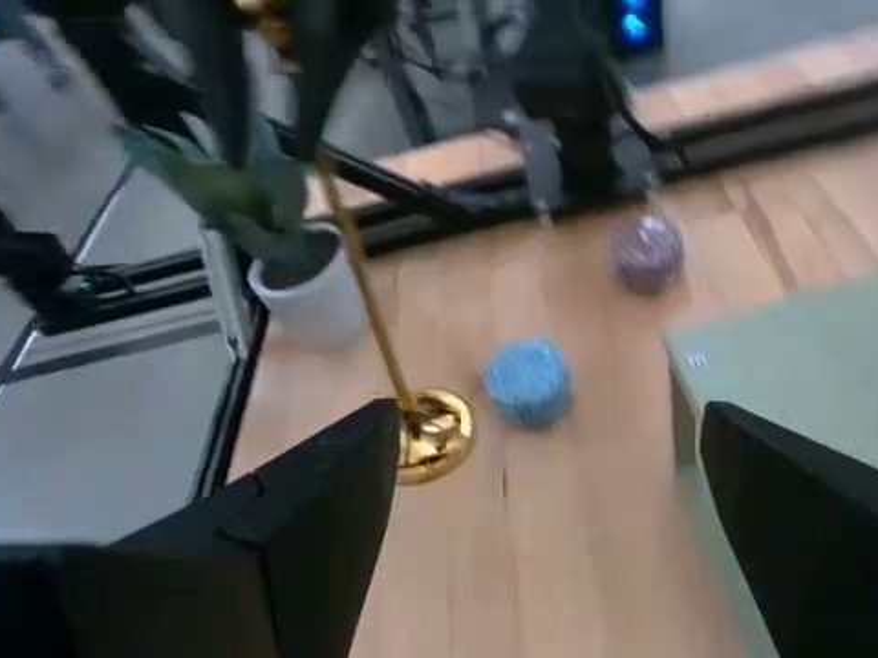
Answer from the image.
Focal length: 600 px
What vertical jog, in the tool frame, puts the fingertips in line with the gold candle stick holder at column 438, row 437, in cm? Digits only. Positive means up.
-18.5
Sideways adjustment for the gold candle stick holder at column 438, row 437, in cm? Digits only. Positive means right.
-6.1
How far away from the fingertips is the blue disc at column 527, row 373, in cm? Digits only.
31.9
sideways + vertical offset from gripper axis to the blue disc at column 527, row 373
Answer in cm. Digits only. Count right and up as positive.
(0.7, -12.6)
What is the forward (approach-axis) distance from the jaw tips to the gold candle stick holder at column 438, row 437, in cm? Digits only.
30.3
